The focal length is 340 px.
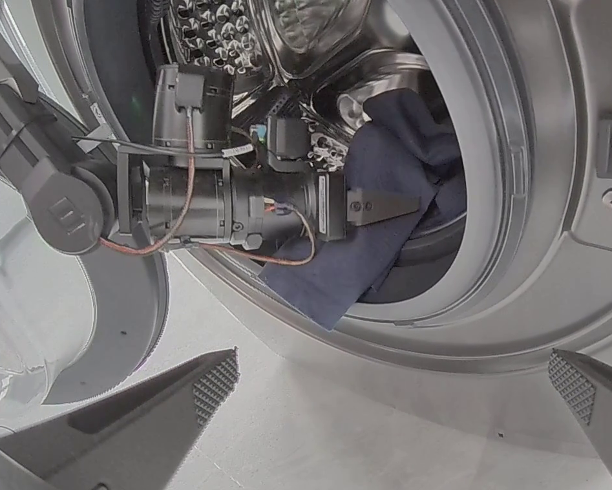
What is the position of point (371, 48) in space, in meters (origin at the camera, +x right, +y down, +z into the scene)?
(0.074, -0.247, 0.370)

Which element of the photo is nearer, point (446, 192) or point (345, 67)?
point (446, 192)

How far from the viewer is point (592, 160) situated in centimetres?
7.4

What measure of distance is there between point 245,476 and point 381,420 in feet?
0.84

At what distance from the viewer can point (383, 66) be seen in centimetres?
38.3

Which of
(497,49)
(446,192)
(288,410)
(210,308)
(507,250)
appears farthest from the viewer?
(210,308)

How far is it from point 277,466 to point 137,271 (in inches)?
15.47

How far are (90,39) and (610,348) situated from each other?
1.214 feet

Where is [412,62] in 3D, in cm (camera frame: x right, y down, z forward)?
(12.3, -22.0, 35.1)

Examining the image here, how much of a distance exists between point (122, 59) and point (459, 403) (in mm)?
435

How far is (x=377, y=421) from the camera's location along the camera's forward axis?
1.642 ft

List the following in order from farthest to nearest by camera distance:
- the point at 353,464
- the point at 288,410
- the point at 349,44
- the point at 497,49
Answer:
the point at 288,410
the point at 353,464
the point at 349,44
the point at 497,49

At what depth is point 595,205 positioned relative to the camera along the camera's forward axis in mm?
83

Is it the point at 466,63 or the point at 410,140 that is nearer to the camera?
the point at 466,63

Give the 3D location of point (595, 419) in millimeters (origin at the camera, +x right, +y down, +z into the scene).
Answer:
(72, 51, 65)

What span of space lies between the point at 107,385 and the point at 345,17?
0.58 m

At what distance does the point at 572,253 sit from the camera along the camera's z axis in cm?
10.3

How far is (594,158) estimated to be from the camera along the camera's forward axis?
0.240 feet

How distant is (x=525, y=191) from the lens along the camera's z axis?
0.312 feet

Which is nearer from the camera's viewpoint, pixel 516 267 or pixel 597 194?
pixel 597 194

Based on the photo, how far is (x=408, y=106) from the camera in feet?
0.89

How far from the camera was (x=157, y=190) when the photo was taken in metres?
0.21

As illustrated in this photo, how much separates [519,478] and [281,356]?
46.8 cm
